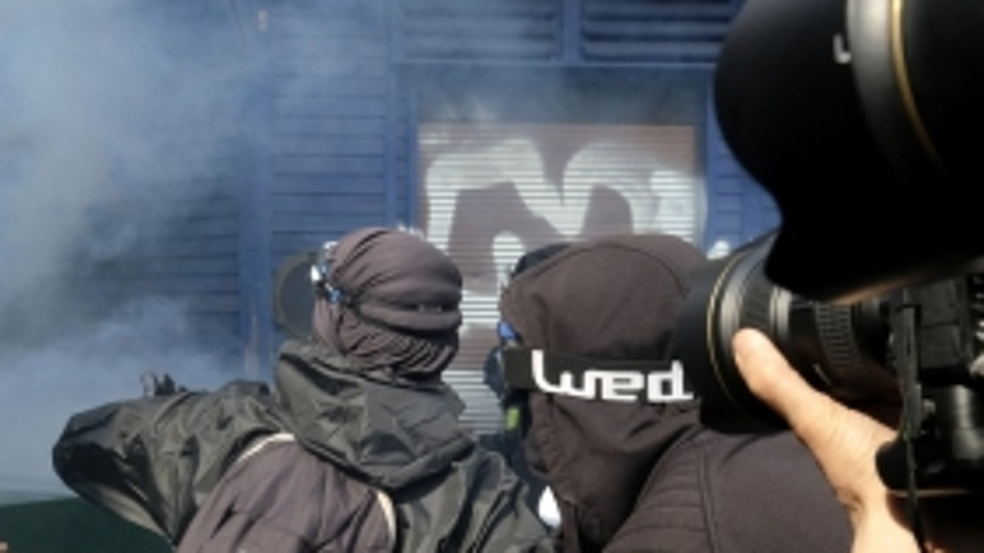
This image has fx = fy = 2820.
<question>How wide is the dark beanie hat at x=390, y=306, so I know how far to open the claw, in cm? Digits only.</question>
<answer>21.1</answer>
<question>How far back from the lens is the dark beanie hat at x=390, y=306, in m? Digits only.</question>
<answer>3.966</answer>
